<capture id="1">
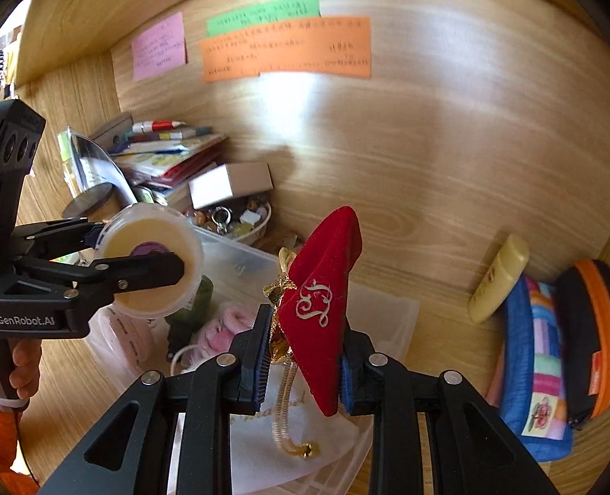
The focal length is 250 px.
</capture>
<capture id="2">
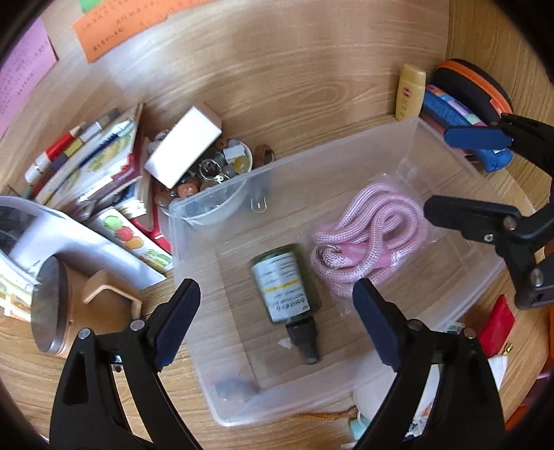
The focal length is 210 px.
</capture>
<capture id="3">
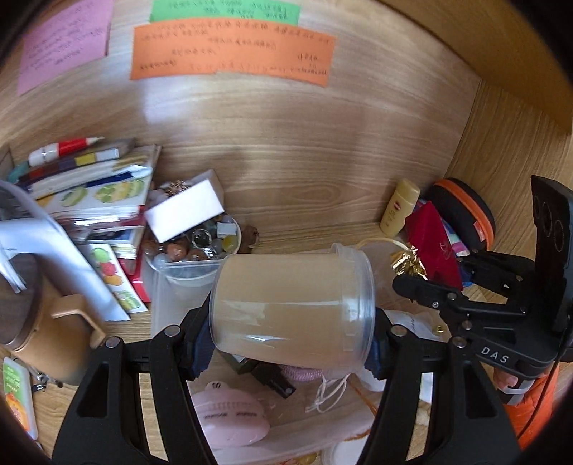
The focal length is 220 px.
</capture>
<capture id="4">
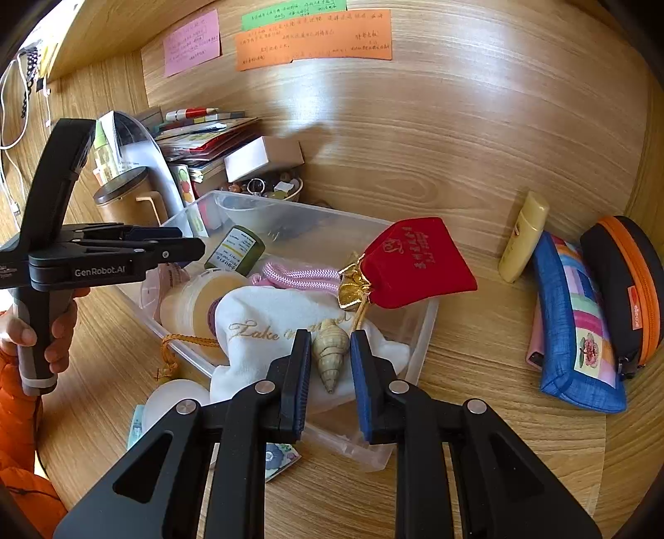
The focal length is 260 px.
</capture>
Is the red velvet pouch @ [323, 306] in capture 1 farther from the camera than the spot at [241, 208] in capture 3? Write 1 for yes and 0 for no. 0
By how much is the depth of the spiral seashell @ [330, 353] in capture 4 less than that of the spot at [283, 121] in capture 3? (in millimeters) 111 millimeters
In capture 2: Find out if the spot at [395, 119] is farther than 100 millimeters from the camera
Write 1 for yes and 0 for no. 1
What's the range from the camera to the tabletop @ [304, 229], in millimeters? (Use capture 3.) ~347 millimeters
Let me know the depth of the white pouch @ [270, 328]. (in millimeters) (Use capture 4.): ~125 millimeters
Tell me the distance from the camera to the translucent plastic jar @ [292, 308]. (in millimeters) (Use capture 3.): ~81 millimeters
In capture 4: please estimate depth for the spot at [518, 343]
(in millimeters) ~188 millimeters
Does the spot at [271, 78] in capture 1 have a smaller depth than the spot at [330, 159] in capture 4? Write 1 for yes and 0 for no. 1
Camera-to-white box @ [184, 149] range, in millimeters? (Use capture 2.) ~159 millimeters
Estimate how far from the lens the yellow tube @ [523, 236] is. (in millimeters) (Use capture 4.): ~205 millimeters
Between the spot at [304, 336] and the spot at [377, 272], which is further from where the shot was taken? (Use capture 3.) the spot at [377, 272]
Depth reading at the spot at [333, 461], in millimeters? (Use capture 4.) ~136 millimeters
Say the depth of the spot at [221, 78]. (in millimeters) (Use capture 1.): ~240 millimeters
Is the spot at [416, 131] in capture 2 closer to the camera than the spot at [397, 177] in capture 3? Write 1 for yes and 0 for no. 1
